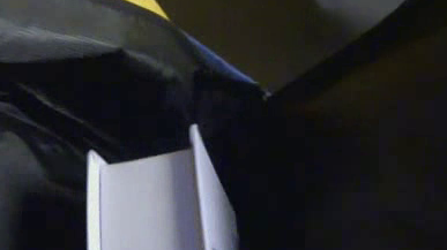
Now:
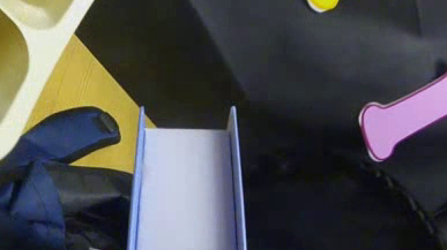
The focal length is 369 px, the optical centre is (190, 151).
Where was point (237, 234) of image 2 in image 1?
moved
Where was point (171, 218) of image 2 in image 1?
moved
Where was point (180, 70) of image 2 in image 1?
out of view
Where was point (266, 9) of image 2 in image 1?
out of view
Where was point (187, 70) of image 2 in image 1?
out of view
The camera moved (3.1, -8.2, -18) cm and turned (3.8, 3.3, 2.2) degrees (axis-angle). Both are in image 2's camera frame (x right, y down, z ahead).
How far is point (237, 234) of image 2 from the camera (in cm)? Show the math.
In image 1: it moved, so can't triangulate
Estimated depth ≈ 11.8 cm
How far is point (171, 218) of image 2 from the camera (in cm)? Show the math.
In image 1: it moved, so can't triangulate
Estimated depth ≈ 12.2 cm
